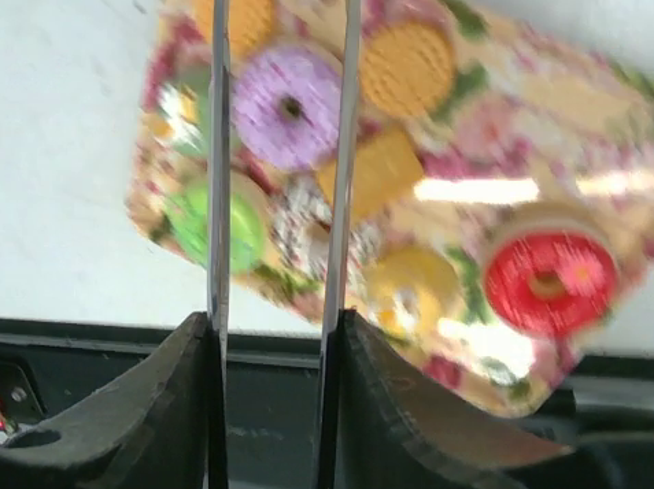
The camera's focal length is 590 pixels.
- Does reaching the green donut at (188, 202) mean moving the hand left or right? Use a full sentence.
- From the hand's current position, the green donut at (188, 202) is to the left.
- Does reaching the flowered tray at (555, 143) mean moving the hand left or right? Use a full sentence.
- From the hand's current position, the flowered tray at (555, 143) is to the right.
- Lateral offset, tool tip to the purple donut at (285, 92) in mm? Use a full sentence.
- Measured sideways from the fingers, the position of the purple donut at (285, 92) is 4 mm to the right.
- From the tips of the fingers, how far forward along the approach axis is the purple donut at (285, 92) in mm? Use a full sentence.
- Counting only the direction the gripper points, the purple donut at (285, 92) is ahead of the jaw tips by 178 mm.
